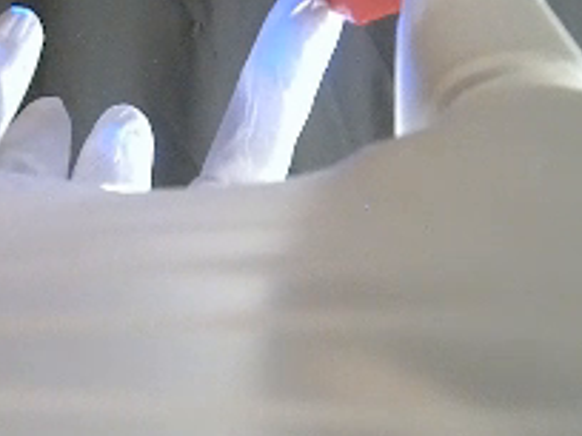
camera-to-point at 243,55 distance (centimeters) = 67.4
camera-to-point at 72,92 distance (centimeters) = 58.3
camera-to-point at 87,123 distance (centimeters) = 60.3
